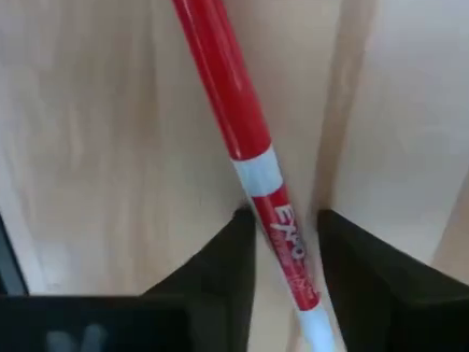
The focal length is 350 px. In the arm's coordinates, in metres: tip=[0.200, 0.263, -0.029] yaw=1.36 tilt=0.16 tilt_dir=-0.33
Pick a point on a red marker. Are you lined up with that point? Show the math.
Red marker: pixel (231, 104)
Going straight down, the gripper lands at: (287, 219)
Error right in the image: about -0.015 m
Error up in the image: about 0.042 m
Image right, in the arm's axes = (cos(yaw), sin(yaw)) = (cos(1.36), sin(1.36)) = (0.209, 0.978)
Image up, in the arm's axes = (-sin(yaw), cos(yaw)) = (-0.978, 0.209)
Move = error right * image right + error up * image up = -0.015 * (0.209, 0.978) + 0.042 * (-0.978, 0.209) = (-0.044, -0.006) m
Goal = tip + move = (0.200, 0.263) + (-0.044, -0.006) = (0.156, 0.257) m
Distance to move = sqrt((-0.044)^2 + (-0.006)^2) = 0.044 m
Lined up (within 0.02 m)? 0.044 >= 0.02, so no
